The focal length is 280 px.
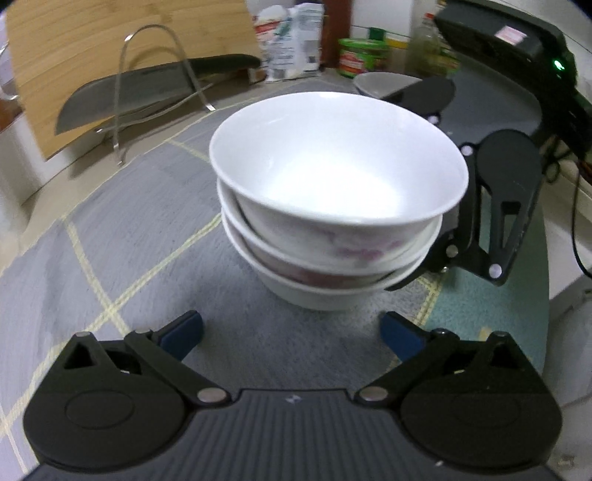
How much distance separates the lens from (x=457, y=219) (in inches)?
5.19

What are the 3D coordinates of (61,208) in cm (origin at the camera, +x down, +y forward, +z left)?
(-4.5, 22.5, 26.0)

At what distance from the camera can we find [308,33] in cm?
38.7

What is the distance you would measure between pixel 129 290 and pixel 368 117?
0.621ft

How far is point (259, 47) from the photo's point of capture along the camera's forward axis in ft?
1.176

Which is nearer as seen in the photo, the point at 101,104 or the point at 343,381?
the point at 343,381

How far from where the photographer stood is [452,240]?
0.432 feet

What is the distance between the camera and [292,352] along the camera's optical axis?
14.5cm

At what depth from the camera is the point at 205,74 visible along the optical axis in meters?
0.298

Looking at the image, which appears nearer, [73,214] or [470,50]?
[470,50]

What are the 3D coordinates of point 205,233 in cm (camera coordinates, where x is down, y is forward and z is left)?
(-1.1, 19.8, 6.6)

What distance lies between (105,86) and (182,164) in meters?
0.139

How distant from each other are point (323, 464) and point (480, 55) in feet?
0.639

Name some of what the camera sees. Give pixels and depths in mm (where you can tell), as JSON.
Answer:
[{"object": "wooden cutting board", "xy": [111, 44], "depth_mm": 198}, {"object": "grey checked mat", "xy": [122, 241], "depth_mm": 193}, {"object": "wire rack", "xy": [159, 85]}]

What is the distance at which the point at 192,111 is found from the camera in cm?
35.0

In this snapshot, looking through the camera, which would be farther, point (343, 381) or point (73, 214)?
point (73, 214)

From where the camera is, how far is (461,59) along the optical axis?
0.125 m

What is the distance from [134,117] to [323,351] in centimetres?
34.4
